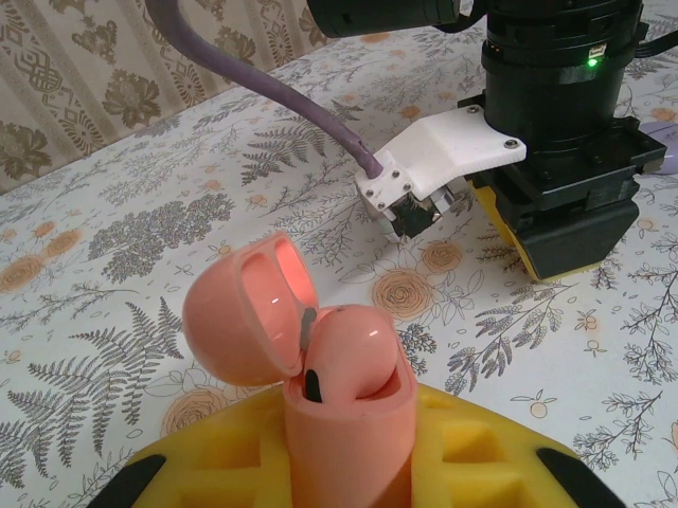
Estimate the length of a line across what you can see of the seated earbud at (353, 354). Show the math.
Actual size ≈ 1.4 cm
Edges: (307, 354), (397, 354)
Size in pixels = 397 - 307 = 90 px
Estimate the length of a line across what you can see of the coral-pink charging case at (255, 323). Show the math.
Actual size ≈ 2.1 cm
Edges: (225, 258), (281, 380)
Size in pixels = √((281 - 225)² + (380 - 258)²) = 134 px
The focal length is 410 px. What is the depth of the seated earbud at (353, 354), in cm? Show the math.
Distance from the camera = focal length × actual size / size in pixels = 410 × 1.4 / 90 = 6.4 cm
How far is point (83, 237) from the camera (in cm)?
37.2
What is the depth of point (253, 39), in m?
0.554
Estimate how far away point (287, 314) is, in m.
0.073
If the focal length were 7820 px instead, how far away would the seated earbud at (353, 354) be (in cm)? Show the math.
Distance from the camera = focal length × actual size / size in pixels = 7820 × 1.4 / 90 = 121.6 cm
